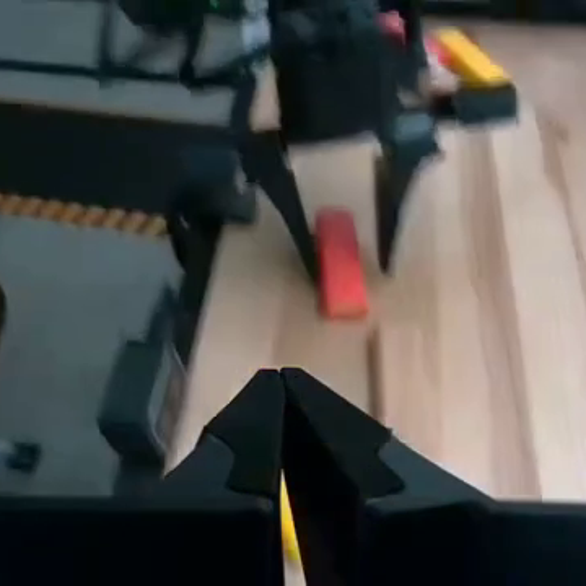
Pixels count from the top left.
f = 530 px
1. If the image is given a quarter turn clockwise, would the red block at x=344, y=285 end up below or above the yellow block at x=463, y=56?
above
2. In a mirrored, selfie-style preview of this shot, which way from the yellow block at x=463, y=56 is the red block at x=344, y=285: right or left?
right
